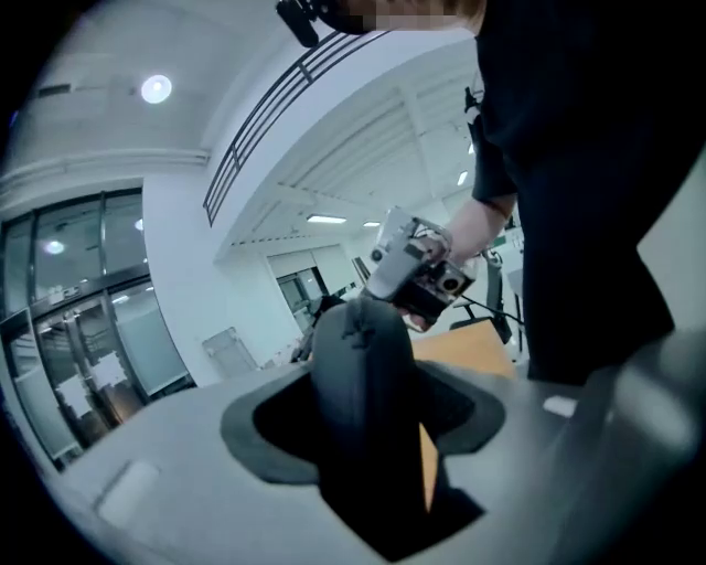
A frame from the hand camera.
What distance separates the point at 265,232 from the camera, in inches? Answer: About 117.6 in.
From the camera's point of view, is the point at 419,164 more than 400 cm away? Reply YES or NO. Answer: NO
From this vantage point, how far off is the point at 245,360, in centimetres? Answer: 228.5 cm.
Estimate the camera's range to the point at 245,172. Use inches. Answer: The depth is 58.2 in.
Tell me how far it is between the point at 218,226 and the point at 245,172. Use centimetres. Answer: About 107.0 cm apart.
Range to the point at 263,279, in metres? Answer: Roughly 3.170 m.
